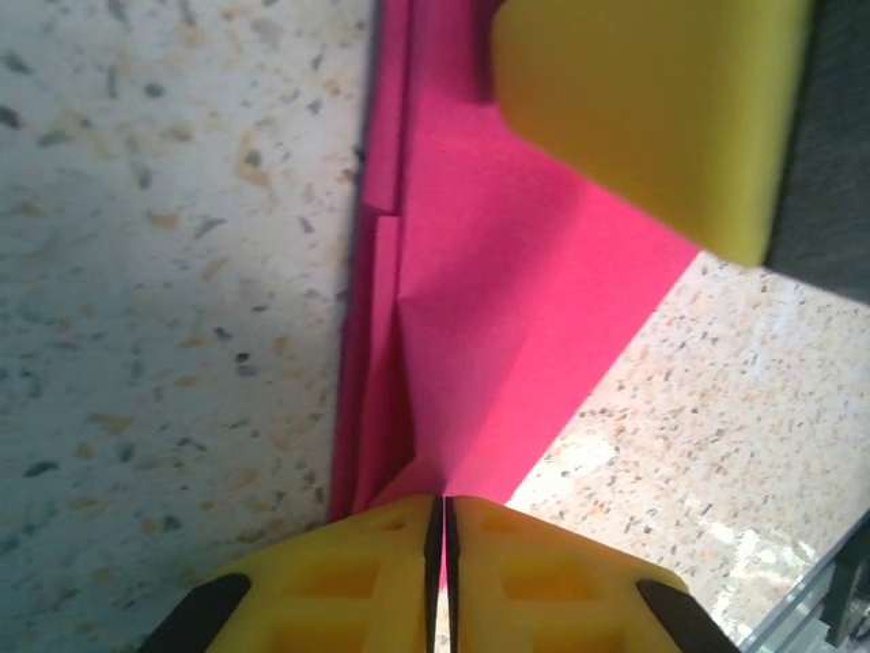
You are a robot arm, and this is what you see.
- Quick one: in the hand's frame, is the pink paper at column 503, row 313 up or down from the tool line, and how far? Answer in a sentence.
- Move 0.033 m up.
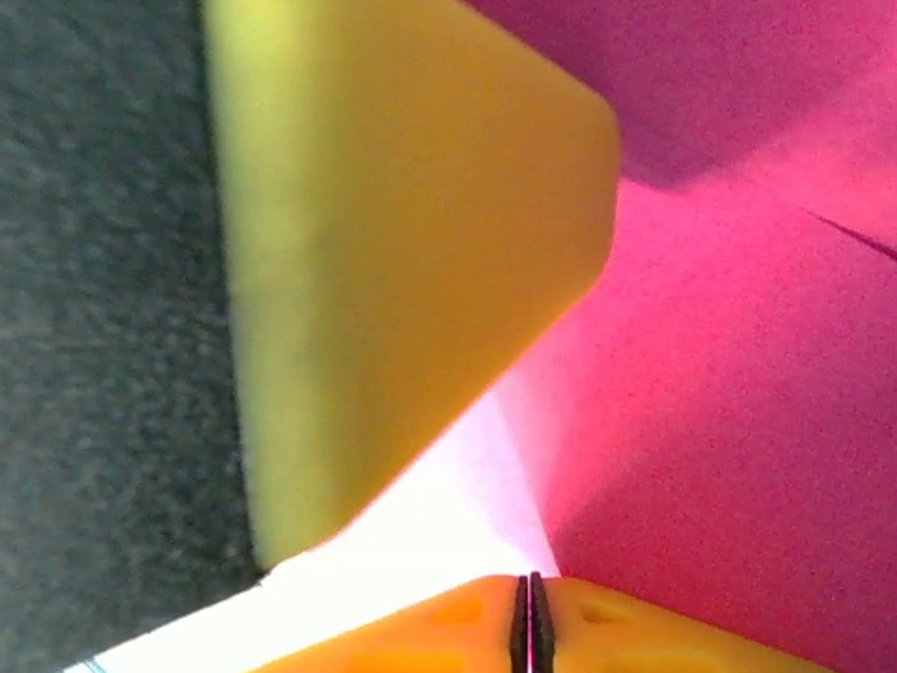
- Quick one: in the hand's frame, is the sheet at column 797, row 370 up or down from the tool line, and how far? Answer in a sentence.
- Move 0.039 m up.
